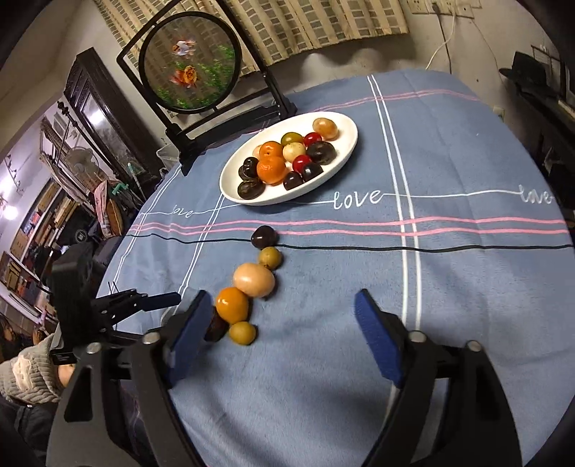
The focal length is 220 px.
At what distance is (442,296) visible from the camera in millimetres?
151

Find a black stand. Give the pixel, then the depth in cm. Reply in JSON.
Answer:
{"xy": [190, 60], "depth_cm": 38.0}

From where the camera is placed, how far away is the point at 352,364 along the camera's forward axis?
0.520 feet

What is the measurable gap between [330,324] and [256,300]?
0.301ft

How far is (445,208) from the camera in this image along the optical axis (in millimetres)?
191

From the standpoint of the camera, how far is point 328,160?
31.9cm

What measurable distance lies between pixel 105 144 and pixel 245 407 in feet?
7.012

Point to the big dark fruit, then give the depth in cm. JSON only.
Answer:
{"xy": [217, 329], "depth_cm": 22.5}

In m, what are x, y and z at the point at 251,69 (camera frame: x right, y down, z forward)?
(-0.153, -0.760, 0.801)

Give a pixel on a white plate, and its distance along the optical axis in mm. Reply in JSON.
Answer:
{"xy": [230, 190], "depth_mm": 369}

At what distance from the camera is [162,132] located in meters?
1.419

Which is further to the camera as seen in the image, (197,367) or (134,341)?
(197,367)

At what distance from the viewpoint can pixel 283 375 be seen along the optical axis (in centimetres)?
17.6

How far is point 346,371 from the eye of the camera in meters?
0.156

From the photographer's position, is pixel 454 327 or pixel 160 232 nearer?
pixel 454 327

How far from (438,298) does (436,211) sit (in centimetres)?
9.5

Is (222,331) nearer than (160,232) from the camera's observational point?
Yes

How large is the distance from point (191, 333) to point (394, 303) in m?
0.166

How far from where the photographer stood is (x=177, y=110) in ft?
1.637

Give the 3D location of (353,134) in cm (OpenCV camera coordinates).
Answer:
(10.6, -15.5, 30.5)
